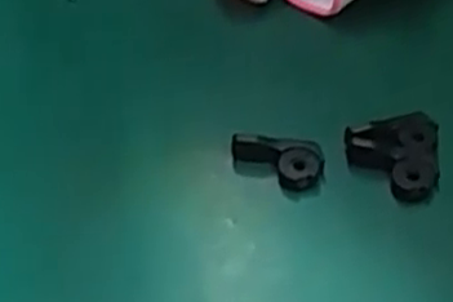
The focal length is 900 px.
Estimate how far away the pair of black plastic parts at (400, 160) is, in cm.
44.1
